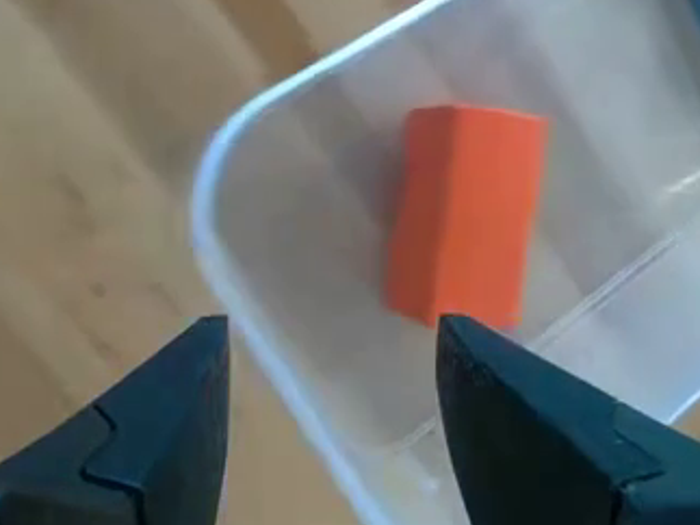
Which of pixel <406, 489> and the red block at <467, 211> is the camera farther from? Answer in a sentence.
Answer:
Measured from the camera, the farther of pixel <406, 489> and the red block at <467, 211> is pixel <406, 489>.
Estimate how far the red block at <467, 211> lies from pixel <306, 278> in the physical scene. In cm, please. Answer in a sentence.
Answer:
Going straight from pixel <306, 278> to the red block at <467, 211> covers 5.5 cm.
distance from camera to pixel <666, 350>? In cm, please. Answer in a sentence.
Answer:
Pixel <666, 350> is at a depth of 28.2 cm.
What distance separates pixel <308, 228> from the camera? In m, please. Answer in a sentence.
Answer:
The estimated depth of pixel <308, 228> from the camera is 0.219 m.
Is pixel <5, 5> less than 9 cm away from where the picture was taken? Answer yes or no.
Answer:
No.
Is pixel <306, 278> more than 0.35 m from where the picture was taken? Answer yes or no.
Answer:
No.
